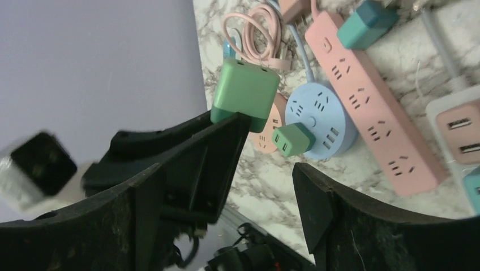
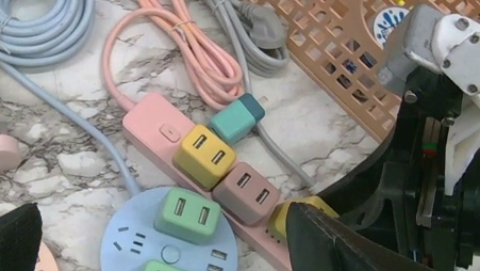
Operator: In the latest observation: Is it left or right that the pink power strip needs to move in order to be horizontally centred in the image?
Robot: Right
